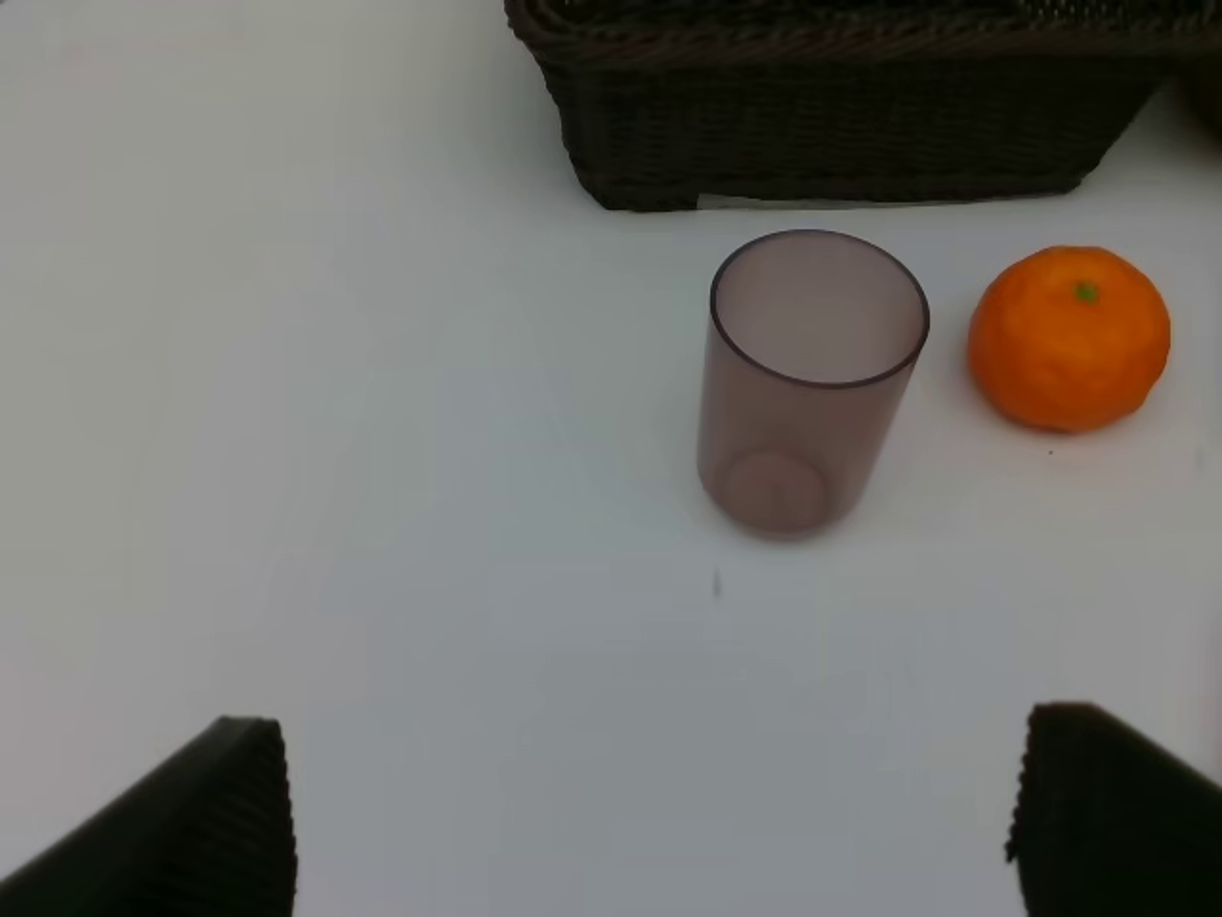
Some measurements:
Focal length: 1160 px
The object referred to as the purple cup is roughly 0.111 m long.
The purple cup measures 0.065 m across.
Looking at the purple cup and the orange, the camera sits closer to the purple cup.
